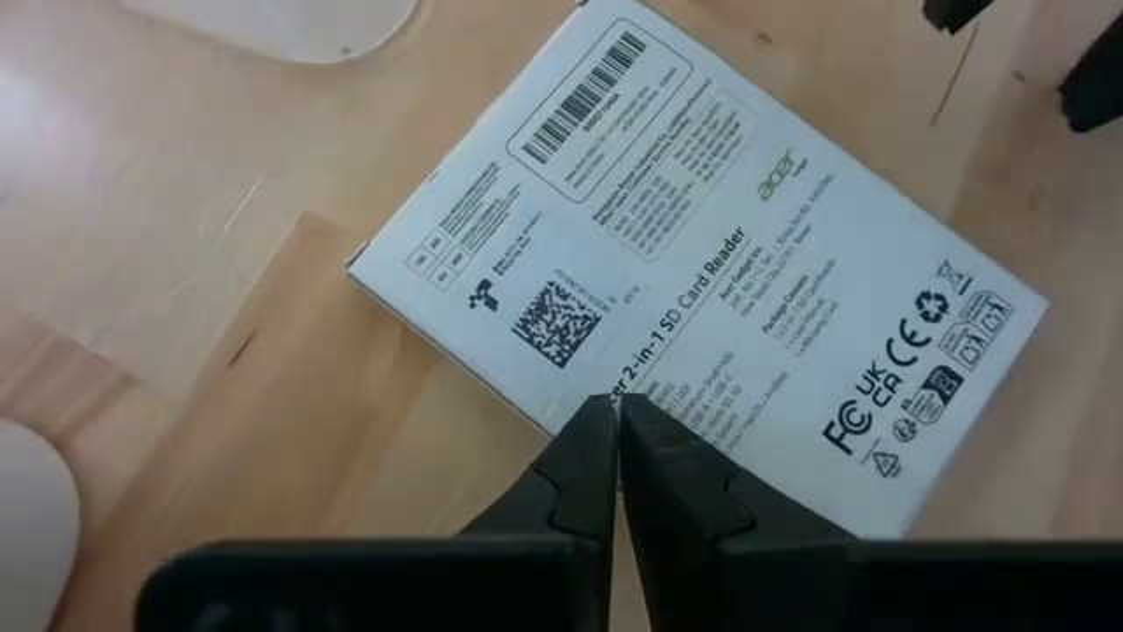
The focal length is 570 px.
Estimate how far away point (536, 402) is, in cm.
10.3
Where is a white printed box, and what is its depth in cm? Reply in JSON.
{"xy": [644, 244], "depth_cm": 10.8}
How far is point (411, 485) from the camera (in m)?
0.103
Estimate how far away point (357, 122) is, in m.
0.108
